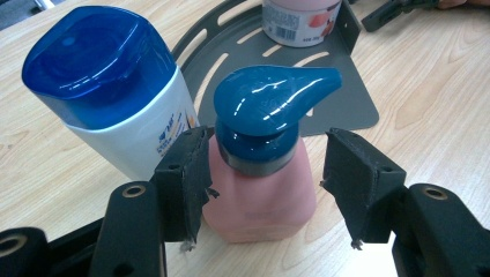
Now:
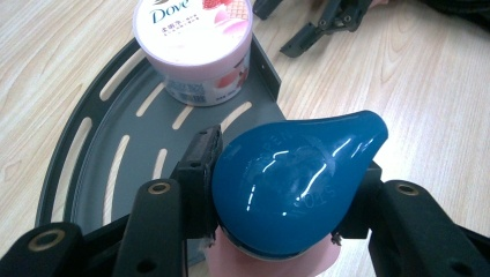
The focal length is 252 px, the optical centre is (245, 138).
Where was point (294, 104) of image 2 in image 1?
[365, 60]
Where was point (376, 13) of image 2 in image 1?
[452, 15]
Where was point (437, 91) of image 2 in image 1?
out of view
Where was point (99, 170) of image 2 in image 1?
[201, 69]
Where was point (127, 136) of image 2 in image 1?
[227, 54]
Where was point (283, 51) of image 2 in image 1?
[364, 21]
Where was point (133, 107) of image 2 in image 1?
[236, 37]
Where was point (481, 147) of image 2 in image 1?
out of view
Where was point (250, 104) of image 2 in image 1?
[327, 53]
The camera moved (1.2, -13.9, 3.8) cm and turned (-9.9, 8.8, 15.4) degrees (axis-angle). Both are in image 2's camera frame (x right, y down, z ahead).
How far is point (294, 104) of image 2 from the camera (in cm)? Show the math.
In image 1: (365, 60)
Lens distortion: small
With the camera's turn undone = (365, 60) rotated by (9.9, -8.8, -15.4) degrees = (297, -10)
Shift in y = -10 - 104 = -114 px
Pixels from centre = -10 - 138 = -148 px
Depth = (focal length * move down - pixels from centre * move ahead) / shift = (252 * (-13.9) - (-148) * 3.8) / (-114) = (-3502.8 - (-562.4)) / (-114) = -2940.4 / (-114) = 25.8 cm
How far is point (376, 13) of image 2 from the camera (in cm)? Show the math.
In image 1: (452, 15)
Lens distortion: small
With the camera's turn undone = (452, 15) rotated by (9.9, -8.8, -15.4) degrees = (370, -77)
Shift in y = -77 - 13 = -90 px
Pixels from centre = -77 - 138 = -215 px
Depth = (focal length * move down - pixels from centre * move ahead) / shift = (252 * (-13.9) - (-215) * 3.8) / (-90) = (-3502.8 - (-817)) / (-90) = -2685.8 / (-90) = 29.8 cm
